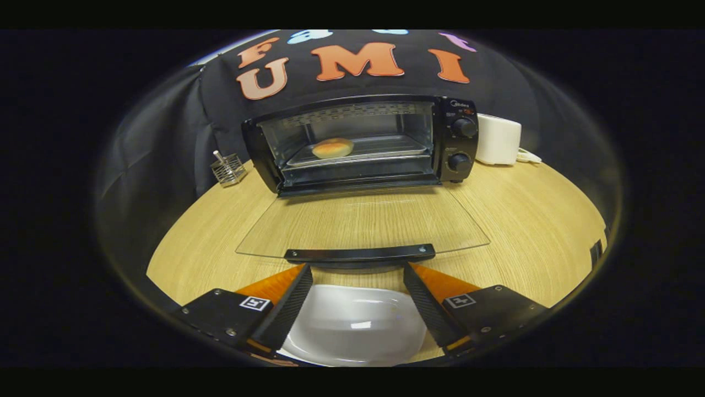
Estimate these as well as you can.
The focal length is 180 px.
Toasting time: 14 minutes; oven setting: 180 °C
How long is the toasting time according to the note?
The toasting time is 14 minutes.
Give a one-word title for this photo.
Baking
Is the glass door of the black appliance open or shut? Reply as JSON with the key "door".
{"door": "open"}
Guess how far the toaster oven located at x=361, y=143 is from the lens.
35.8 centimetres
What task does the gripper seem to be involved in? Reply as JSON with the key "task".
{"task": "moving bread between a toaster oven and a white dish"}
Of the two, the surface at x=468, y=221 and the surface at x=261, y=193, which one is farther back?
the surface at x=261, y=193
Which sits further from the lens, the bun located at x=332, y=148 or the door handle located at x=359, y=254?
the bun
